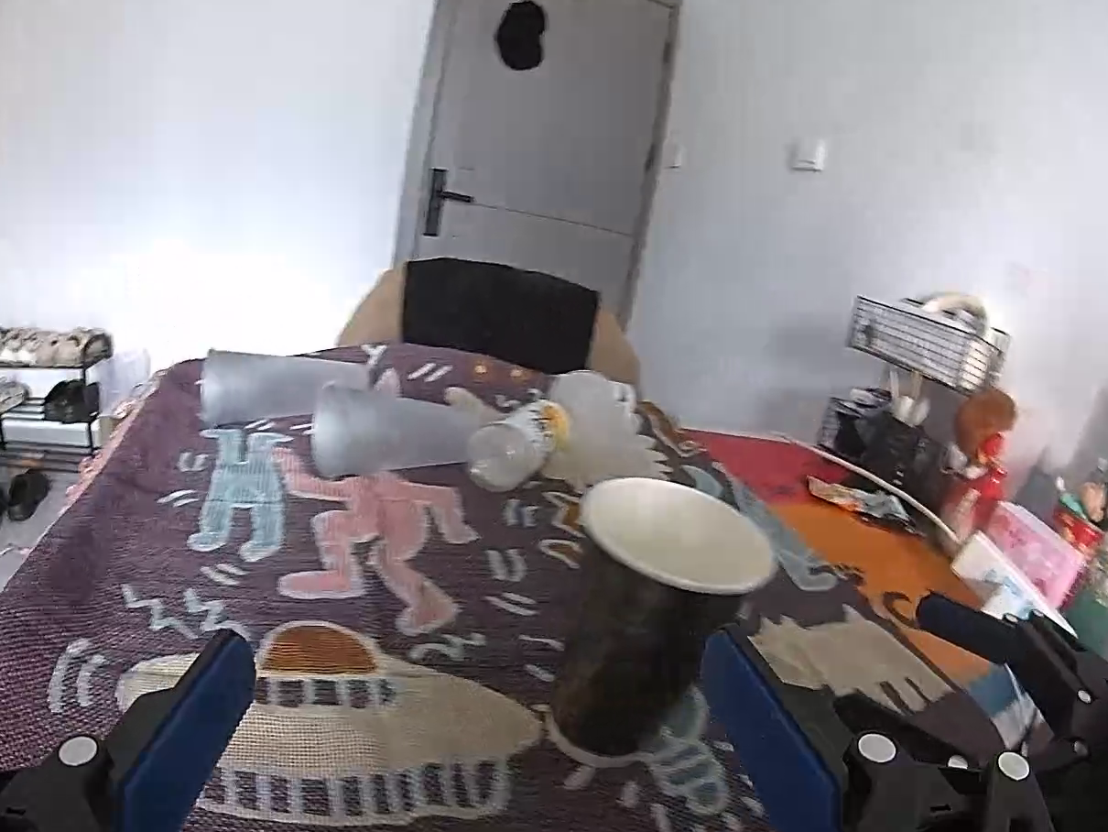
Tapping the dark paper cup on its right side as the camera sees it: will that move the dark paper cup away from the small bottle at column 509, row 452? No
Scanning the picture right to left like Arabic text, which would you reach first, the dark paper cup or the small bottle at column 509, row 452? The dark paper cup
If this photo were flipped upside down, would the dark paper cup appear above the small bottle at column 509, row 452? Yes
